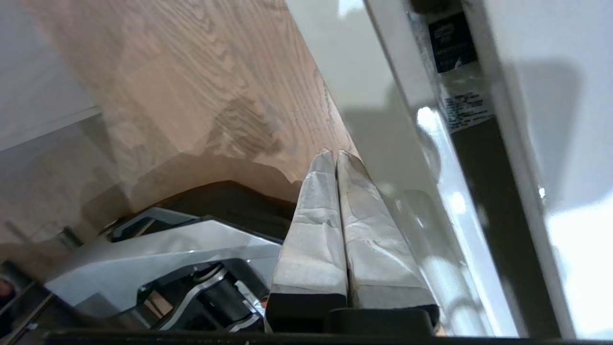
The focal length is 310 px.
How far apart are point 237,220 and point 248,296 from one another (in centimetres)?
18.5

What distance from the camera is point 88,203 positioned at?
3.089 feet

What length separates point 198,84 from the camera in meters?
0.73

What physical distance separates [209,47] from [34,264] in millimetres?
1059

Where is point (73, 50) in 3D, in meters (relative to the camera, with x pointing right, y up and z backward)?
(-0.560, 0.304, -0.734)

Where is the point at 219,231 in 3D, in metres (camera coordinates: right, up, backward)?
(-0.171, -0.104, -0.600)

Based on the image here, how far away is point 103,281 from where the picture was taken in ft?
2.23

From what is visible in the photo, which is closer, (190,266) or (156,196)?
(190,266)

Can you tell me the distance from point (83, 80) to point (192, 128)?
293 millimetres

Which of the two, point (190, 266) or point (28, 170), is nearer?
point (190, 266)

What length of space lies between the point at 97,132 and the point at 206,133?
1.019 feet

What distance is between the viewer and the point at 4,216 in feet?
3.34

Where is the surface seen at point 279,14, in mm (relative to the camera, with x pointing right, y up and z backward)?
(-59, 339, -645)

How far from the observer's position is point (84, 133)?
0.83m

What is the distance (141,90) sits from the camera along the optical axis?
757 millimetres

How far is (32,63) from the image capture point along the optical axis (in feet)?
2.25

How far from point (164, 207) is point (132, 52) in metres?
0.38

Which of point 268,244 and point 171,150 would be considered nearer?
point 268,244

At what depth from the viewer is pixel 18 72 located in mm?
652

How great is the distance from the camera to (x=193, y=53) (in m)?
0.70

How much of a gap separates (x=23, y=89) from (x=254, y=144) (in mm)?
493
